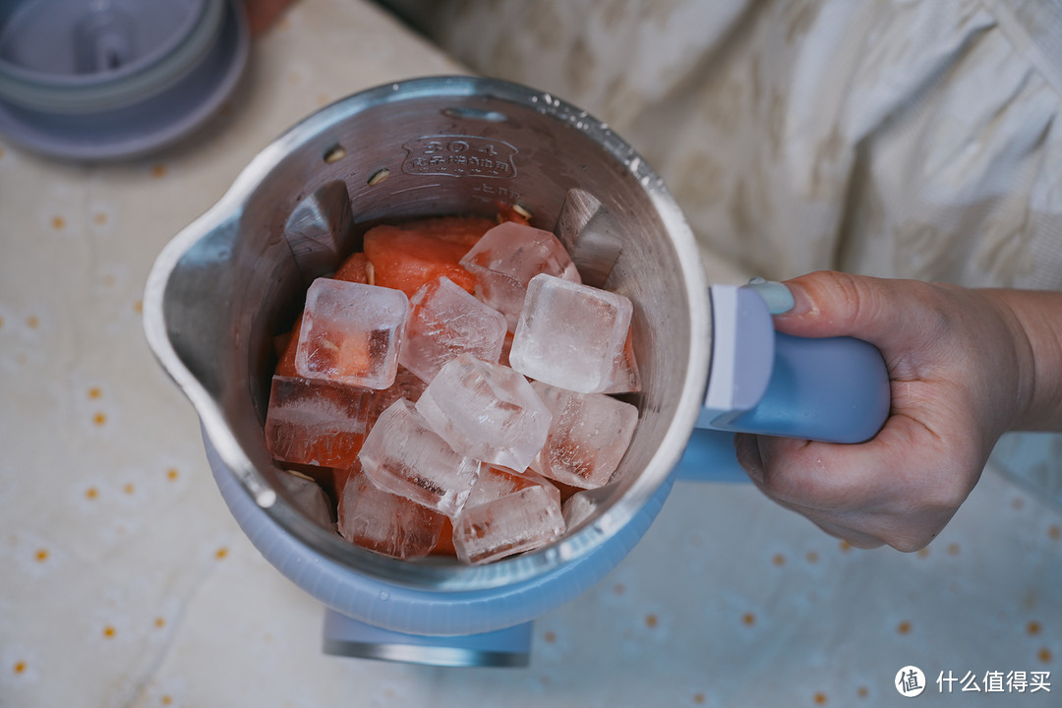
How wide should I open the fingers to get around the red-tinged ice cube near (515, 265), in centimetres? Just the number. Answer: 3.0
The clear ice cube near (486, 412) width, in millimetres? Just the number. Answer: 26
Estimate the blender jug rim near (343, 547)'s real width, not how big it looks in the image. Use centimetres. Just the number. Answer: 12.9
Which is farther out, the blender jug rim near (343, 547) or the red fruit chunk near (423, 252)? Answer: red fruit chunk
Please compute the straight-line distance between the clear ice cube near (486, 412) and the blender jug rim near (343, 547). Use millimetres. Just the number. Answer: 57
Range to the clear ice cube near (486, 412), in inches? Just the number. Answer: 10.3
